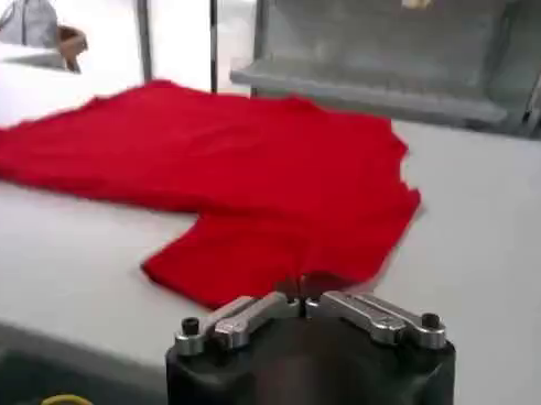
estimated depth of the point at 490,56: 131.2 cm
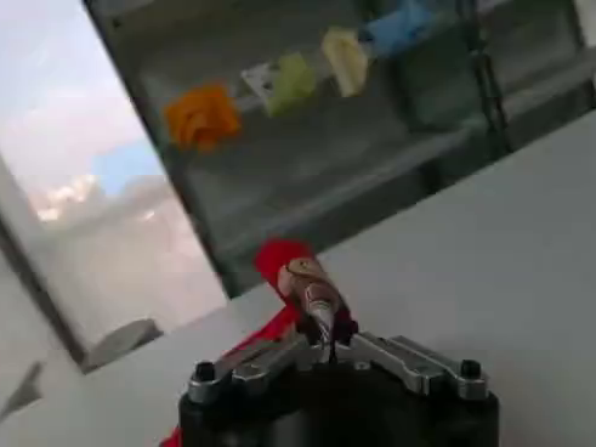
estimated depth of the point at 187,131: 107.4 cm
